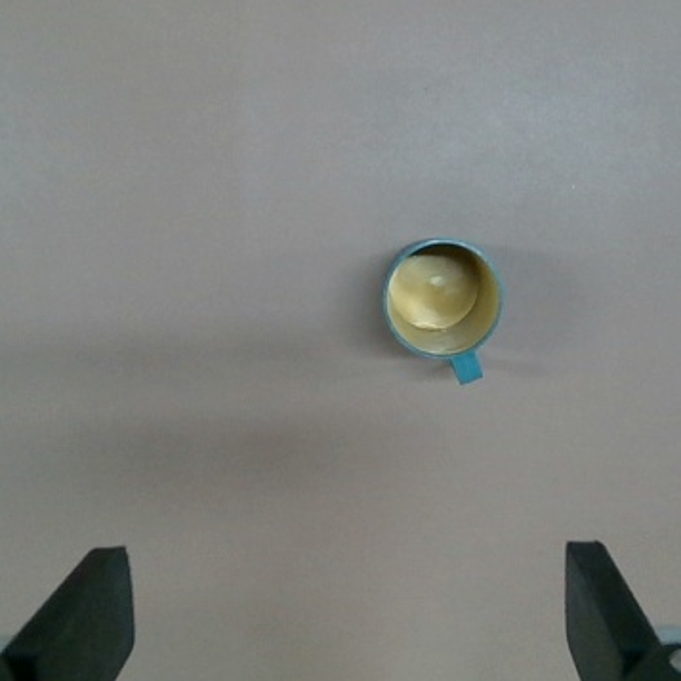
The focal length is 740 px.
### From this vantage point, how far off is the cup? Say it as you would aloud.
five hundred ninety millimetres

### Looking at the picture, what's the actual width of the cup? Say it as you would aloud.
ninety-three millimetres

